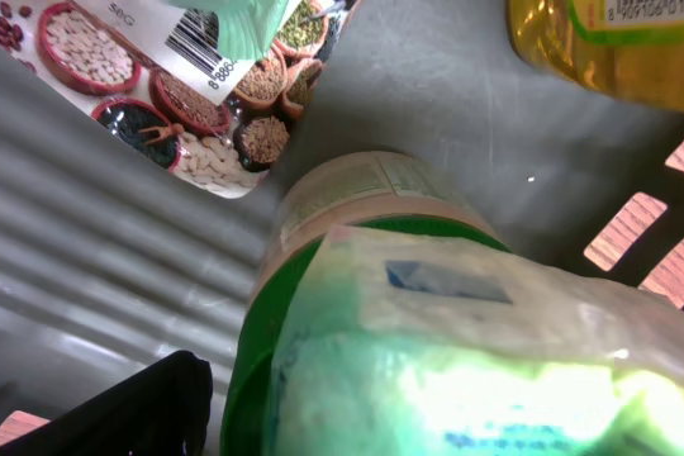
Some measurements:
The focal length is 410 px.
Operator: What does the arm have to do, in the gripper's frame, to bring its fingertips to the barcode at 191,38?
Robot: 4.0 cm left / 7.0 cm up / 3.1 cm forward
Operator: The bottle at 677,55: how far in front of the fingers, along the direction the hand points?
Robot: 0.7 cm
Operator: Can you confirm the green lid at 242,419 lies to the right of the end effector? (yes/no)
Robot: No
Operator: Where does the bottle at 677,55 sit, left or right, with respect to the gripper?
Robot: Right
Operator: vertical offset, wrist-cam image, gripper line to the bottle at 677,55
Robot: 6.8 cm up
